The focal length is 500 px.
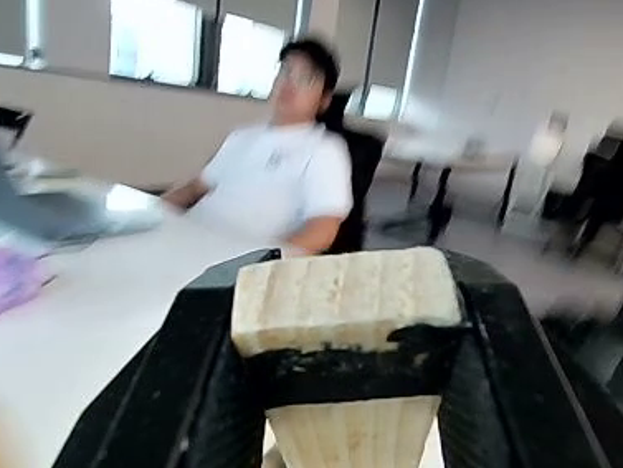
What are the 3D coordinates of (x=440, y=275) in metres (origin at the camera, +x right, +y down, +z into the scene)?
(0.018, 0.006, 0.070)

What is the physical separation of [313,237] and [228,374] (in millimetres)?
1269

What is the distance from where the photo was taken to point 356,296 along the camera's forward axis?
68 mm

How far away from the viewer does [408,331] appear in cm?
6.5

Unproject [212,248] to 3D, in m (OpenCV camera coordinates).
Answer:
(-0.194, 0.029, 0.995)

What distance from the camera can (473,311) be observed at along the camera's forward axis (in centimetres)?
6.6

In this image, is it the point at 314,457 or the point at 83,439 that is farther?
the point at 314,457

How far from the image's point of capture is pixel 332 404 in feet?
0.245

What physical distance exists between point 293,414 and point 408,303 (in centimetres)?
2.6

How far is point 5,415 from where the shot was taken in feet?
1.584

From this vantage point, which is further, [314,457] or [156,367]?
[314,457]

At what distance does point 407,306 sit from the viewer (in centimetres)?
6.6

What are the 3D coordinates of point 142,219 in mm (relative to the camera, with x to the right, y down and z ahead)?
(-360, -32, 1094)

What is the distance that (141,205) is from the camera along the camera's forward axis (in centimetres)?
119.6

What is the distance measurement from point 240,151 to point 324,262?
149.8 centimetres

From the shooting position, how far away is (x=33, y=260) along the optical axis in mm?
704

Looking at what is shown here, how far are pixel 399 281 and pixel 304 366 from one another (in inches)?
0.69

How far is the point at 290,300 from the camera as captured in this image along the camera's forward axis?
2.72 inches

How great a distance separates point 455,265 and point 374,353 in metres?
0.019

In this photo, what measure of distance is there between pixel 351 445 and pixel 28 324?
66.0 cm
